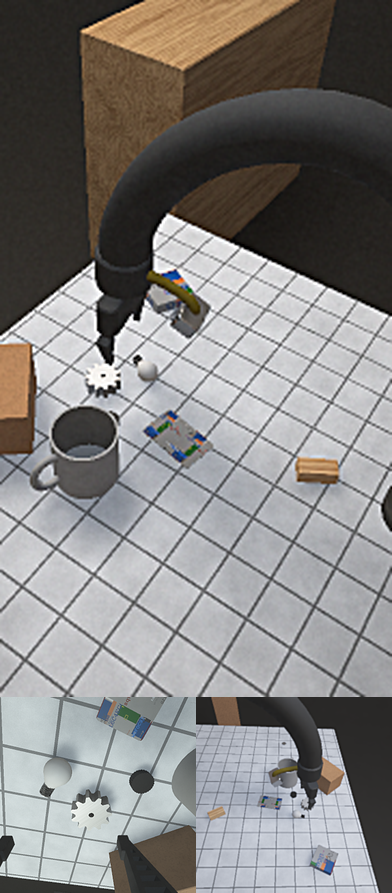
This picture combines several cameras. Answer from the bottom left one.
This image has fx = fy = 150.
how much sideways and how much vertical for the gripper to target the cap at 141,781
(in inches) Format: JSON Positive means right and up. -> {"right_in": 3, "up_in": 1}
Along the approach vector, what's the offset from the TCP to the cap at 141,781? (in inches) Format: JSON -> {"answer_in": 3}
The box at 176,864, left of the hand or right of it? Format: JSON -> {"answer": "right"}
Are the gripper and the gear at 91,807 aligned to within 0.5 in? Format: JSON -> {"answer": false}
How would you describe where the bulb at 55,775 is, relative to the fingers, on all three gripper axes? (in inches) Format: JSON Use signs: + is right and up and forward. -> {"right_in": -1, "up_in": 1, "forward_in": 2}
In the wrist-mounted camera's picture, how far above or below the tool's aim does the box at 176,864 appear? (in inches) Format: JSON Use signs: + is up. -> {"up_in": -3}
